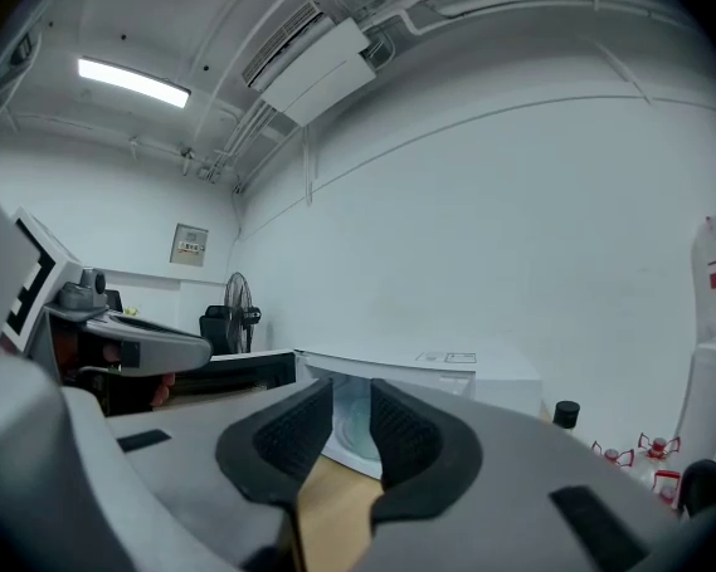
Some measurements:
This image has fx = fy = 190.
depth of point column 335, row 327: 118cm
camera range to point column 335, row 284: 122cm
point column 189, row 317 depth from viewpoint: 189cm
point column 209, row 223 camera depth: 211cm
